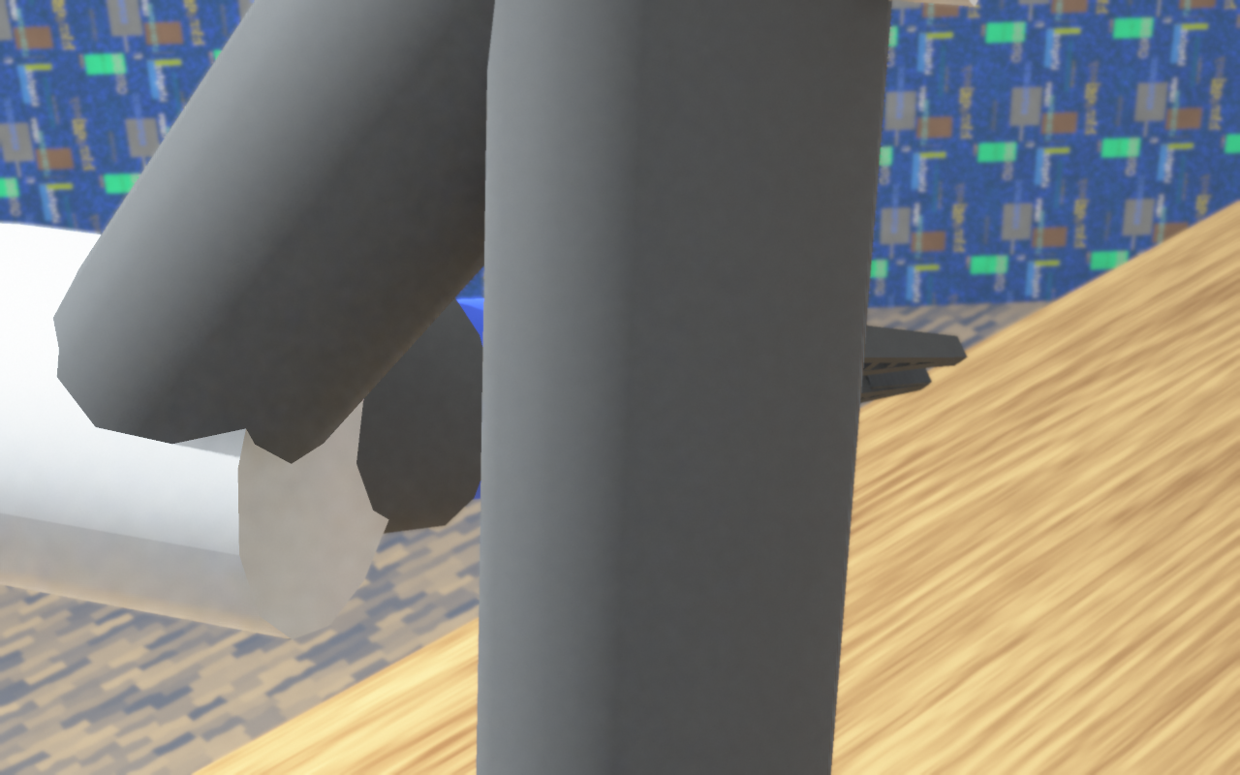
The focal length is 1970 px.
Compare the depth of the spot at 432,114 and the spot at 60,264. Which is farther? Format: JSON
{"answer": "spot at 60,264"}
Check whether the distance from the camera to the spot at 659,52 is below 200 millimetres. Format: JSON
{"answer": false}
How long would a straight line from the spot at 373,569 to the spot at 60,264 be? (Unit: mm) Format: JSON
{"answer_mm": 2183}
